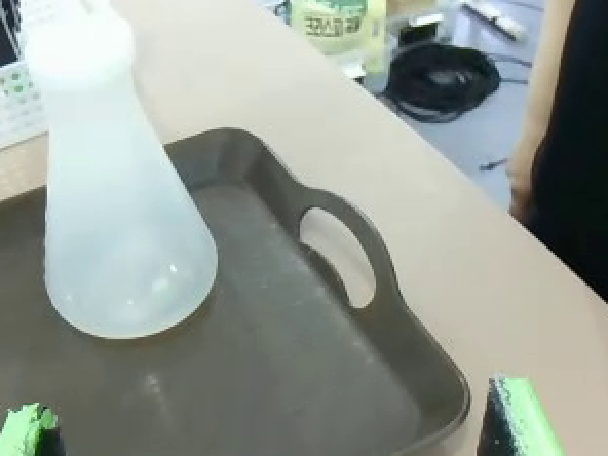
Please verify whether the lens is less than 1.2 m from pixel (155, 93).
yes
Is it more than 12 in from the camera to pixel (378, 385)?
yes
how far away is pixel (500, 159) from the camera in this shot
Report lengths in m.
1.984 m
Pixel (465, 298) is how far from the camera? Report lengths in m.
0.444 m
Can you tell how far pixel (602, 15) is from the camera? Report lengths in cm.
45.3 cm
